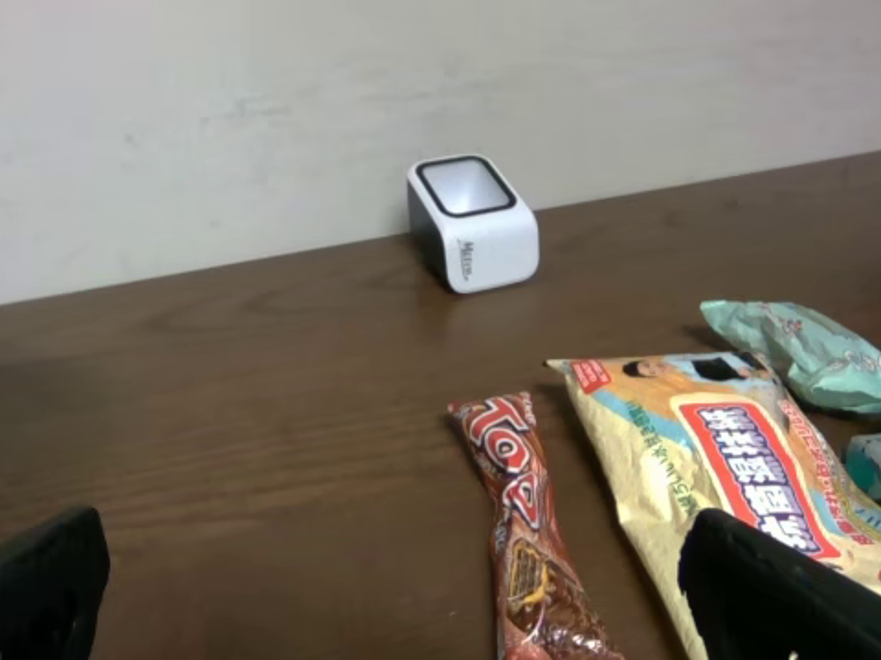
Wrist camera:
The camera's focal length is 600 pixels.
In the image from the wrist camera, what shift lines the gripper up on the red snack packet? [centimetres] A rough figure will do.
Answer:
The offset is 6 cm to the right and 14 cm down.
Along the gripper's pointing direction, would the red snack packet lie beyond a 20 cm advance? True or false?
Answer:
False
